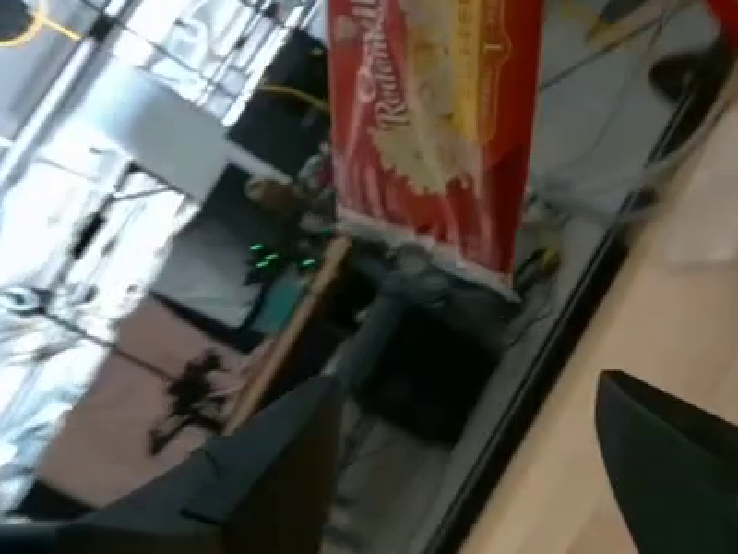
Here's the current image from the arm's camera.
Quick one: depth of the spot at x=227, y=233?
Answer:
about 323.4 cm
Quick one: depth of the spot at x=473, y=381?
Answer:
about 249.1 cm
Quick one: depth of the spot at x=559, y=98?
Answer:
about 363.7 cm
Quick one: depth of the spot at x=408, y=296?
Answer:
about 249.7 cm
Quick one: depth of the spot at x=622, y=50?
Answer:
about 313.3 cm
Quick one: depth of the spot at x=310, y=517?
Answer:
about 8.6 cm
